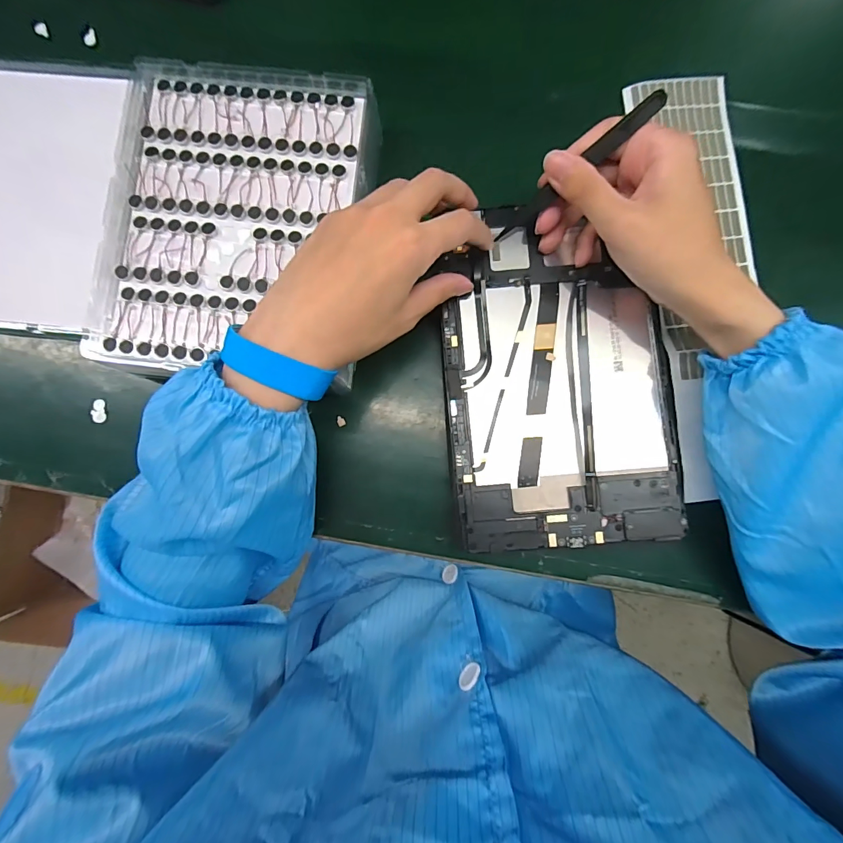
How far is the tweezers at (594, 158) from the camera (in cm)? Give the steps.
Opposite edges: (495, 241), (667, 95)
Physical span across the view ≈ 14.3 cm
Span in the image = √((667 − 495)² + (241 − 95)²) = 226 px
Focal length ≈ 400 px
Depth = focal length × physical span ÷ span in the image = 400 × 14.3 ÷ 226 = 25.3 cm
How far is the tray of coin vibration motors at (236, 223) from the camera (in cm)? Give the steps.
Opposite edges: (176, 61), (176, 370)
Physical span across the view ≈ 22.6 cm
Span in the image = 370 − 61 = 309 px
Depth = focal length × physical span ÷ span in the image = 400 × 22.6 ÷ 309 = 29.3 cm
